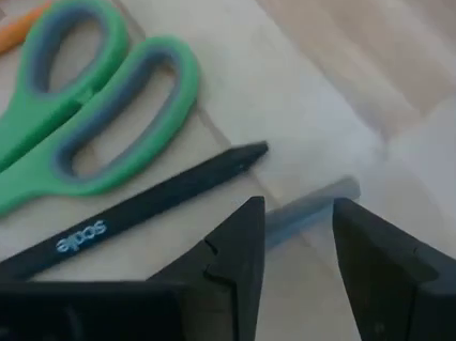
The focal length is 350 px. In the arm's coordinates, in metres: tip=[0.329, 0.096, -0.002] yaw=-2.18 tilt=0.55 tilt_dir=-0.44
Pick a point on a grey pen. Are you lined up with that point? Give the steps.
Grey pen: pixel (310, 205)
Going straight down, the gripper lands at: (299, 210)
Offset right in the picture ≈ 0.004 m
Offset up in the picture ≈ 0.001 m
Picture right, in the arm's axes = (cos(yaw), sin(yaw)) = (cos(-2.18), sin(-2.18)) = (-0.572, -0.820)
Picture up, in the arm's axes = (-sin(yaw), cos(yaw)) = (0.820, -0.572)
Move = offset right × picture right + offset up × picture up = 0.004 × (-0.572, -0.820) + 0.001 × (0.820, -0.572) = (-0.001, -0.004) m
Target = tip + move = (0.329, 0.096) + (-0.001, -0.004) = (0.328, 0.092) m
Length of the move = √((-0.001)² + (-0.004)²) = 0.004 m
Lined up (within 0.02 m)? 0.004 < 0.02, so yes
